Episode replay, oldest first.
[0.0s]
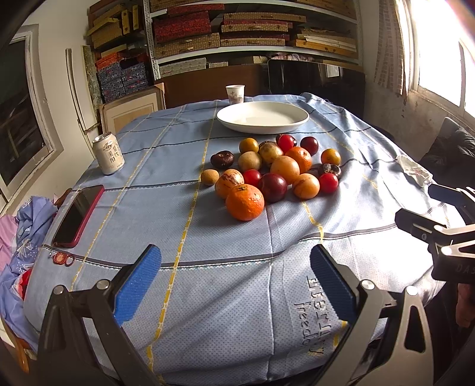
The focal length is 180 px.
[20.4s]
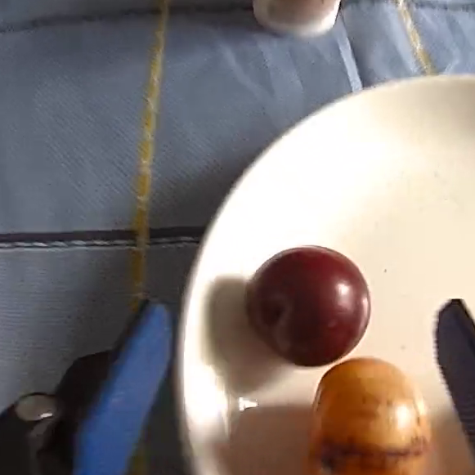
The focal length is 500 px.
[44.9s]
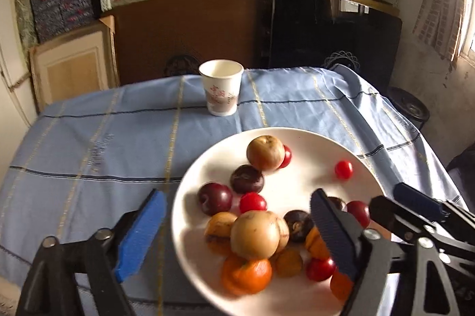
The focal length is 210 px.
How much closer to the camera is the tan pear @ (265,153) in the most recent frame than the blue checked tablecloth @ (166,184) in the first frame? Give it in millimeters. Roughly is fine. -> 67
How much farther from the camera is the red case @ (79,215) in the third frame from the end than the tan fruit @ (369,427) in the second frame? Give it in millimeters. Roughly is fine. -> 133
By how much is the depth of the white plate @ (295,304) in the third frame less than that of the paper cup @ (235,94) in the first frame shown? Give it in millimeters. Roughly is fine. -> 463
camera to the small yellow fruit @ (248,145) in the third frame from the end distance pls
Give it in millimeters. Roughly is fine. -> 327
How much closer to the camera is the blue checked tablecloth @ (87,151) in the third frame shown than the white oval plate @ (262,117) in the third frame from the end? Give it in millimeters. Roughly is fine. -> 216
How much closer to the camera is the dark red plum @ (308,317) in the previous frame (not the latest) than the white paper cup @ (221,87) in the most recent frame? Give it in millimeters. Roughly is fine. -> 186
